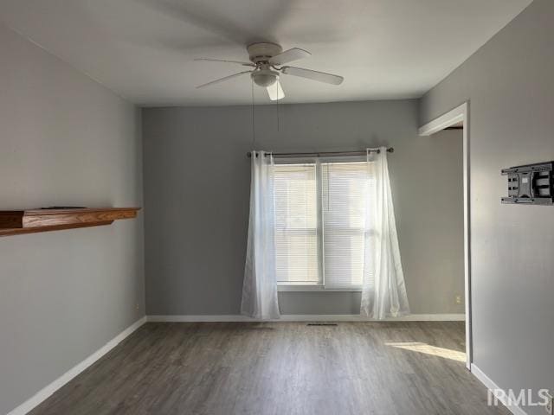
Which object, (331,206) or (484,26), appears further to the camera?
(331,206)

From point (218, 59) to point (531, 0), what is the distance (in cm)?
225

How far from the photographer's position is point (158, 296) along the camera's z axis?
5.07 meters

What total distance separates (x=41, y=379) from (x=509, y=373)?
337 centimetres

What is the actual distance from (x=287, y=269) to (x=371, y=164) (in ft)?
5.28

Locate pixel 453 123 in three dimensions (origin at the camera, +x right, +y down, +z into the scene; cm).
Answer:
(169, -81, 390)

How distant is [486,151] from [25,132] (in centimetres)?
339

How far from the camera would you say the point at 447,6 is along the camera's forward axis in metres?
2.51

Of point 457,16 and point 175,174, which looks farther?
point 175,174

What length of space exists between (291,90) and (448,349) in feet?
10.1

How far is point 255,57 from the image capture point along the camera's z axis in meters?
3.09

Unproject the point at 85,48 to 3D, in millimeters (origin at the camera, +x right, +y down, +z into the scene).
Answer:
(-1465, -1213, 3105)

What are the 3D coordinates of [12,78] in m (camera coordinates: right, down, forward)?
(-1.80, -0.88, 2.76)

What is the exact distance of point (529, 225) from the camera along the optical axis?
8.29 ft

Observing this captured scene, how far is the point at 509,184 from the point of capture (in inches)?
107

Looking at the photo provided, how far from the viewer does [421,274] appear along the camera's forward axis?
4.88 meters

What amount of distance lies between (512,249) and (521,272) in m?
0.18

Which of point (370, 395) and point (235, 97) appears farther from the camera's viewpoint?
point (235, 97)

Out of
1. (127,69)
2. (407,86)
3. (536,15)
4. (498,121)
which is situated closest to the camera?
(536,15)

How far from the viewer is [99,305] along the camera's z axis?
3.92 m

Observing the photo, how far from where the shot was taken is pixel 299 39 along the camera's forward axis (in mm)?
2994

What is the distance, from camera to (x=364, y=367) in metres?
3.60

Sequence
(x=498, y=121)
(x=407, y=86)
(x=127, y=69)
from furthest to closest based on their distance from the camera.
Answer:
(x=407, y=86) > (x=127, y=69) > (x=498, y=121)
